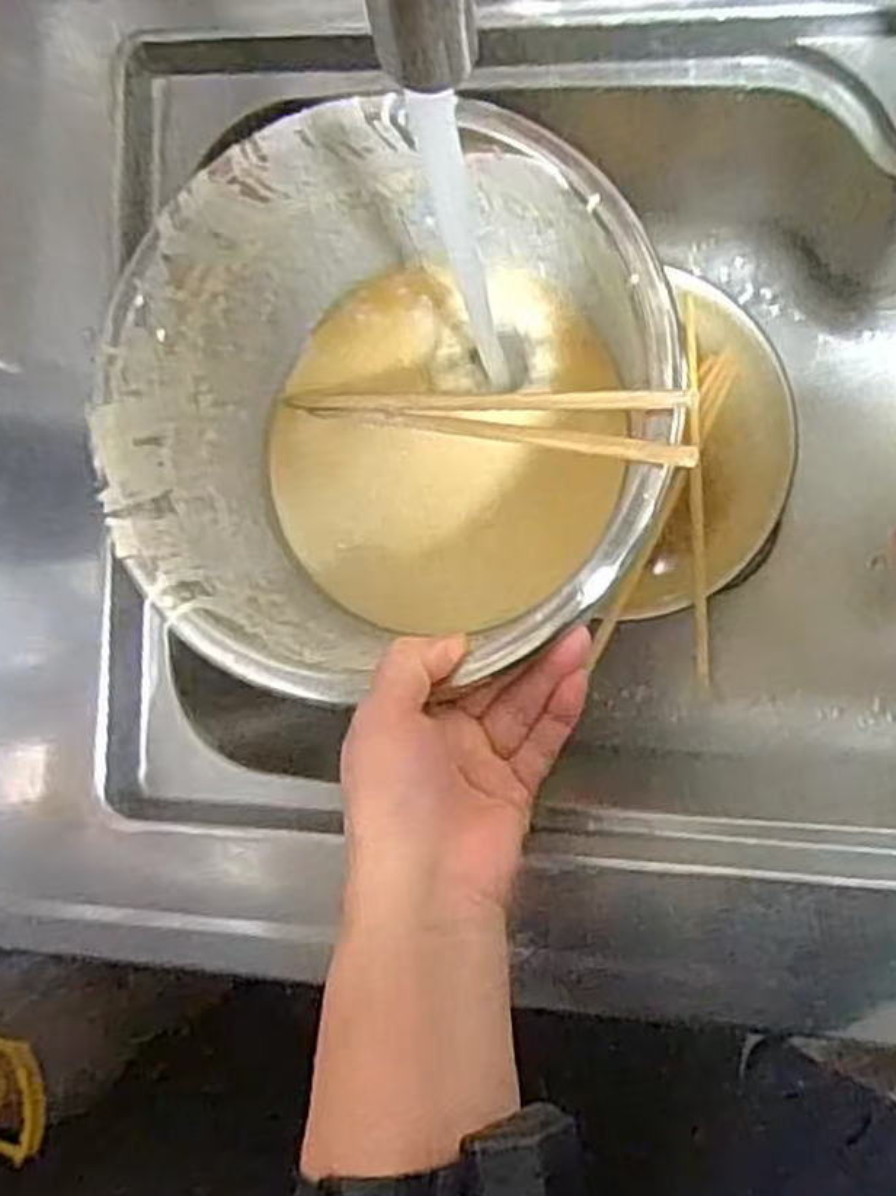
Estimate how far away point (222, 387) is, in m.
0.413
